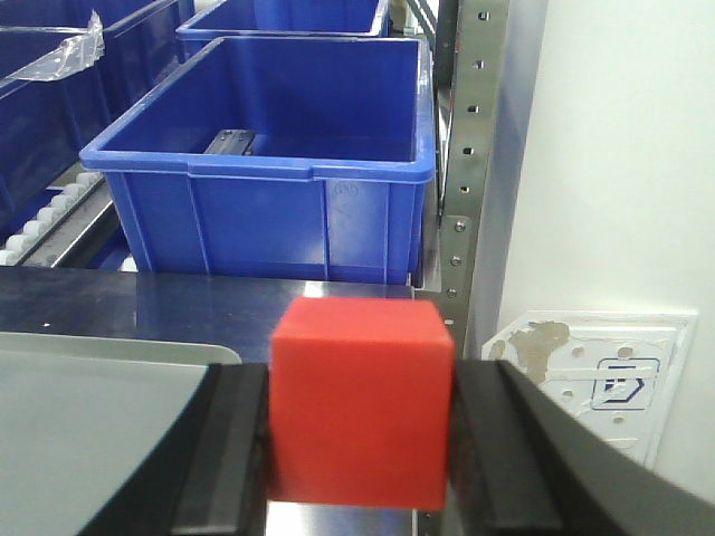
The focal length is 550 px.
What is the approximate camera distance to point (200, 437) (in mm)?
89

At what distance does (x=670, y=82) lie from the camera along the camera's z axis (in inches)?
26.16

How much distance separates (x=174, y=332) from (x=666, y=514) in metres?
0.484

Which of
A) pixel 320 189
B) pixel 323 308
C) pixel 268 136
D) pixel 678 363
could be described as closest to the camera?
pixel 323 308

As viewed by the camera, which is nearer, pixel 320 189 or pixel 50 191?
pixel 320 189

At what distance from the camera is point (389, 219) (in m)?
0.547

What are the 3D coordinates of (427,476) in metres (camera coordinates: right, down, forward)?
(0.013, 0.044, 0.106)

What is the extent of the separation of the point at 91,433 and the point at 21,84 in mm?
541

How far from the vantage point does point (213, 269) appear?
23.87 inches

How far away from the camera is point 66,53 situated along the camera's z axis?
2.492ft

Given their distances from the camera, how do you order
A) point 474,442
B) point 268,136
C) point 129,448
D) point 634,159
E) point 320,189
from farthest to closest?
point 268,136, point 634,159, point 320,189, point 129,448, point 474,442

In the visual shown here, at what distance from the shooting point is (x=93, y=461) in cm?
37.1

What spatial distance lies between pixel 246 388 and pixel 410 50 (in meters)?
0.837

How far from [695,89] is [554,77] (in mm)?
163

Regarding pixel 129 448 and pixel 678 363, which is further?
pixel 678 363

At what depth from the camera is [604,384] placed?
0.838 m

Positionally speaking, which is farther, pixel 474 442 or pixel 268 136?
pixel 268 136

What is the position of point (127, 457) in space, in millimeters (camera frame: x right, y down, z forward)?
(-154, 141, 375)

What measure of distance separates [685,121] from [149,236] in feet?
2.106

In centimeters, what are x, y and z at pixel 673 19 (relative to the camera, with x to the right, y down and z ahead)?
(35.8, -25.9, 63.5)

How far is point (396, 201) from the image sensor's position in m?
0.535

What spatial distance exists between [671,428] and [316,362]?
969 millimetres

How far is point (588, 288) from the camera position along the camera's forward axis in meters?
0.792
